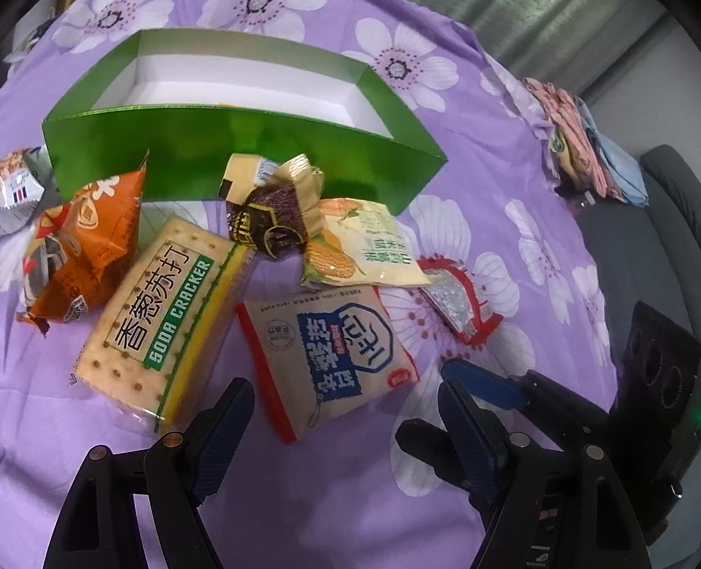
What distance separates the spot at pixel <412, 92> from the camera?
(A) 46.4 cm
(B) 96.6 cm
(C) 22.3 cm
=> (A) 46.4 cm
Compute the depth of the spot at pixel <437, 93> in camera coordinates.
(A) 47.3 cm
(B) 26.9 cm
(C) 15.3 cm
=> (A) 47.3 cm
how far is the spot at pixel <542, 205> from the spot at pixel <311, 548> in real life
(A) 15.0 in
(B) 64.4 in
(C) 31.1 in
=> (C) 31.1 in
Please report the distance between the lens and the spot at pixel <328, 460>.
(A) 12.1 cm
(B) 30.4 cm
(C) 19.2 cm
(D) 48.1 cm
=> (A) 12.1 cm
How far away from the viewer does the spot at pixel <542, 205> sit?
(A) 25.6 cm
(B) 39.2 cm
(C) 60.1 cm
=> (C) 60.1 cm
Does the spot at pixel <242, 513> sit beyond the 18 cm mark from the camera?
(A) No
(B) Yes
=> (A) No
